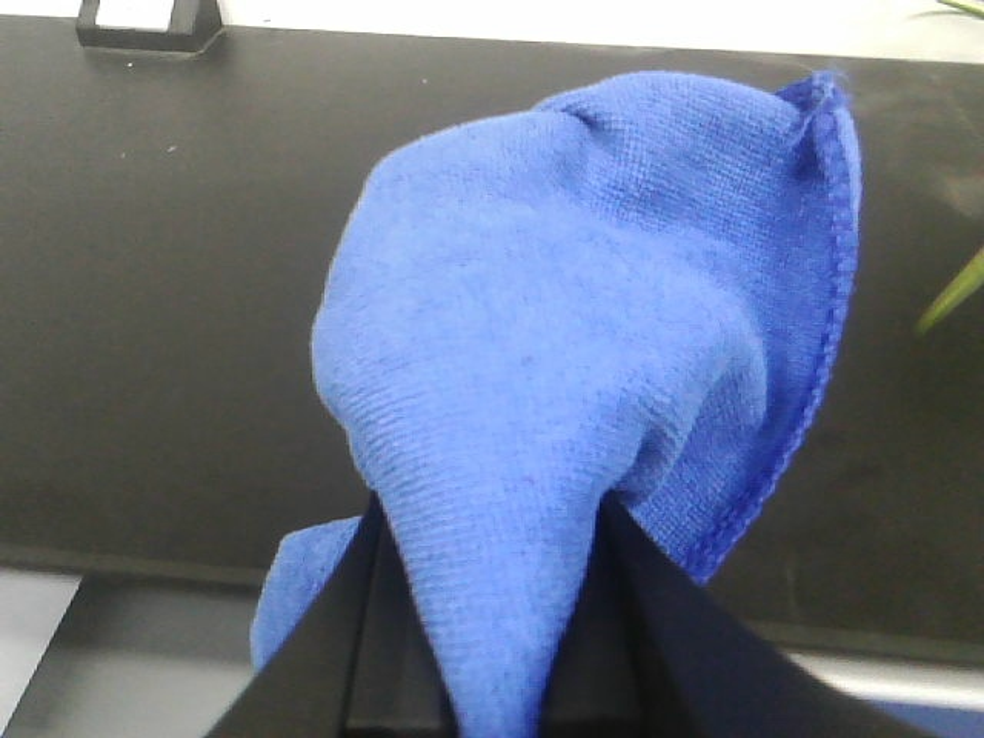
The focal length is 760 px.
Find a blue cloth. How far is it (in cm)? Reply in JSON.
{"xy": [586, 295], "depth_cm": 11.0}
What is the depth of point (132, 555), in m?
0.416
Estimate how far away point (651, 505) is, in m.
0.133
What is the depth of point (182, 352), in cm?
52.7
